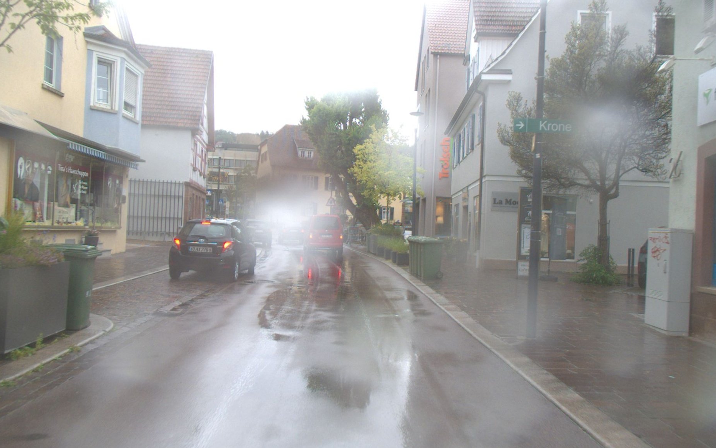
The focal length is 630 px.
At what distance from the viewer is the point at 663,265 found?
934 centimetres

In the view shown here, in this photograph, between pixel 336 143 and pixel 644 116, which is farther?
pixel 336 143

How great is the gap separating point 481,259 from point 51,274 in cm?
1666

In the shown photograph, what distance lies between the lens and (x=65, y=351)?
7120 mm

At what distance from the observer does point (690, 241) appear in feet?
29.6

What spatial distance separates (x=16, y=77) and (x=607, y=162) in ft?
50.8

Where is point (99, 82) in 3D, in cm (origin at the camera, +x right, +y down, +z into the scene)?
(-785, -408, 1897)

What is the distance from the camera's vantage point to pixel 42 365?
6376mm

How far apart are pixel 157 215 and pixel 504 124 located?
1949 cm

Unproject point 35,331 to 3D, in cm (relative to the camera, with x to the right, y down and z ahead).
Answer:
(-365, 116, 710)

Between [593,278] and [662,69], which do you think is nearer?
[662,69]

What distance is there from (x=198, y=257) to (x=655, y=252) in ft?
33.5

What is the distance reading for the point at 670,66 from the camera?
8.57 metres

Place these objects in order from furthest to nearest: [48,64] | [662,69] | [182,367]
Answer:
[48,64]
[662,69]
[182,367]

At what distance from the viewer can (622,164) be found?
56.9 feet

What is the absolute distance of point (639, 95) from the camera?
52.6ft

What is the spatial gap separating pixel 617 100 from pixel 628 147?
1.67 m

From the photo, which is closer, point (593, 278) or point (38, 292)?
point (38, 292)

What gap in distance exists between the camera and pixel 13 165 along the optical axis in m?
14.4

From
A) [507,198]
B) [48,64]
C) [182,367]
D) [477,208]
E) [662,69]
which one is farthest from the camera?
[477,208]

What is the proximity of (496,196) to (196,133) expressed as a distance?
18698 mm

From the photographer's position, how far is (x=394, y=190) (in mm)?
29757

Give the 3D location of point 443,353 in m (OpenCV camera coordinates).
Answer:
(1.02, 1.47, 7.46)
